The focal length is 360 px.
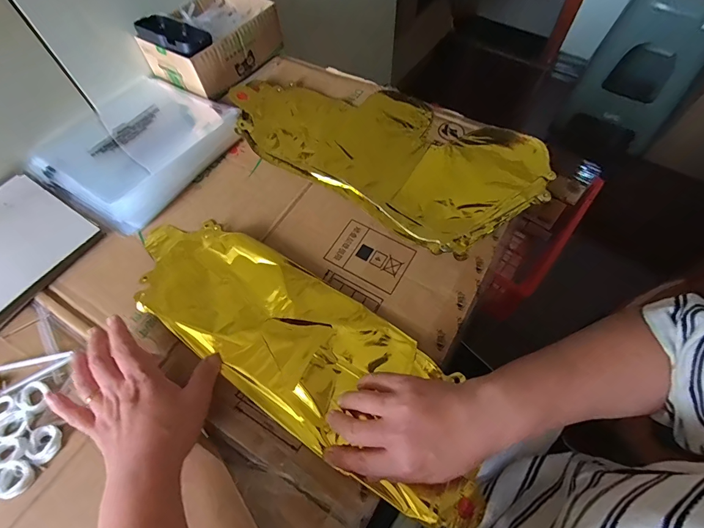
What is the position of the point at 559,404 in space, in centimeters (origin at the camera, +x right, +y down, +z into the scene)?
(17.4, 11.8, 30.4)

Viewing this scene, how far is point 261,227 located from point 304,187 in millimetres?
78

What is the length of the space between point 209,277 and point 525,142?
458 mm

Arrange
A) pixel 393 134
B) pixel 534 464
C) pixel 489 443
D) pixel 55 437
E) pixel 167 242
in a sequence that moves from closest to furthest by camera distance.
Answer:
pixel 489 443 → pixel 55 437 → pixel 534 464 → pixel 167 242 → pixel 393 134

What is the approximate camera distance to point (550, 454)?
1.266ft

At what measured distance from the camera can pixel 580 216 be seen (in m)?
0.83

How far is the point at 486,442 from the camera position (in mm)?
284

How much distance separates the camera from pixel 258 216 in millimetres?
457

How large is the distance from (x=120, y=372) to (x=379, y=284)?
262 millimetres

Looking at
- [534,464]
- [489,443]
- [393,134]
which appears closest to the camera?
[489,443]

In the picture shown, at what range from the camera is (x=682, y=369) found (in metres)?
0.29

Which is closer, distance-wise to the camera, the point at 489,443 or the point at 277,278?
the point at 489,443

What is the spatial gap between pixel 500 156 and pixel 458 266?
7.65 inches

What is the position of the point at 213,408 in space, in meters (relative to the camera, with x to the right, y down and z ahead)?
(-0.134, 0.140, 0.352)

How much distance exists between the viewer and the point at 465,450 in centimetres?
28.3

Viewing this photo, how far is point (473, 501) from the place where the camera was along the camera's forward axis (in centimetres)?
31.7

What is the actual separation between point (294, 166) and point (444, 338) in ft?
0.98

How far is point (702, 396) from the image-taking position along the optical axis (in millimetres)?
271

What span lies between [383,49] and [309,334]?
1.31m

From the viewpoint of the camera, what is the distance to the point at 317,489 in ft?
1.06

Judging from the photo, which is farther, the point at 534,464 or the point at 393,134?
the point at 393,134

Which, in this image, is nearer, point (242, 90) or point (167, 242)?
point (167, 242)

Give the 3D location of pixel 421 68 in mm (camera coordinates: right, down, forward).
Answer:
(354, -1000, 1848)
